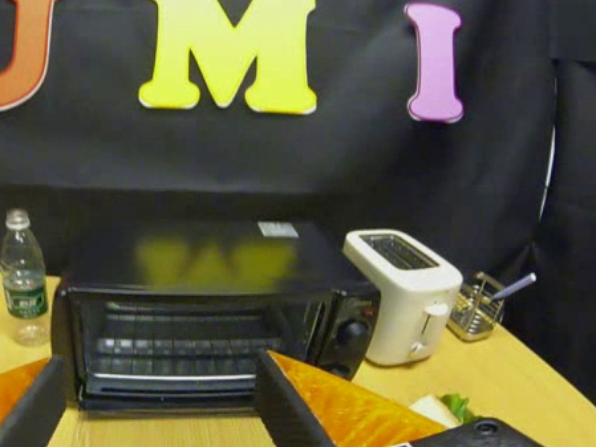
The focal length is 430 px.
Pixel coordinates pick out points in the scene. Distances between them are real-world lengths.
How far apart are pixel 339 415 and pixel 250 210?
0.684 m

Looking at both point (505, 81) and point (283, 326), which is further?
point (505, 81)

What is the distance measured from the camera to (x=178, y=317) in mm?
550

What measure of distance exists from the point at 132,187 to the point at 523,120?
93.0 centimetres

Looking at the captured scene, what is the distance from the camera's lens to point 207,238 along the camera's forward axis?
1.638 ft

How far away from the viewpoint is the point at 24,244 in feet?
1.452

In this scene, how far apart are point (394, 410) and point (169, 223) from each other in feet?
1.519

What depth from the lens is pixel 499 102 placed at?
0.909 meters

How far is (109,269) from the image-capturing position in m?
0.381

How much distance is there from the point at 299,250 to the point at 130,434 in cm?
30.6

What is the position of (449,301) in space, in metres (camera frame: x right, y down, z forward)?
(0.208, 0.119, 0.538)

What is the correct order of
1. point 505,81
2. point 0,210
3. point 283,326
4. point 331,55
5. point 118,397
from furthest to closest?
point 505,81 → point 331,55 → point 0,210 → point 283,326 → point 118,397

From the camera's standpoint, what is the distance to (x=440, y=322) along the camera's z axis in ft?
1.763

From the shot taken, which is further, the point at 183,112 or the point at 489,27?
the point at 489,27

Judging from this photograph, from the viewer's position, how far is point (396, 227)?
35.72 inches

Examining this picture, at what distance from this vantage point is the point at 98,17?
0.599m

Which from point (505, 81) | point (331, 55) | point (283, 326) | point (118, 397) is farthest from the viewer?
point (505, 81)

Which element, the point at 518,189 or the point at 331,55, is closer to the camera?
the point at 331,55

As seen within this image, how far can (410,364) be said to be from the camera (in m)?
0.587

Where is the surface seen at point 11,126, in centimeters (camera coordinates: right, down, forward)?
(-49.3, -19.0, 59.7)

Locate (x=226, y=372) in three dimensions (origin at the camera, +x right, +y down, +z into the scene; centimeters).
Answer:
(-7.3, 19.8, 46.6)

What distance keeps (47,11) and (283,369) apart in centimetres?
76.2

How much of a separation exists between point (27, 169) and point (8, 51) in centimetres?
25.4
